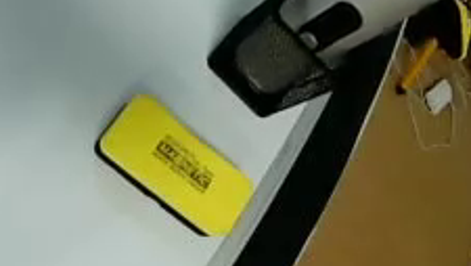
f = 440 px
Operator: Would a ruler show the yellow eraser at x=145, y=145 as wider than 2.2 centimetres? Reply YES or NO.
Robot: YES
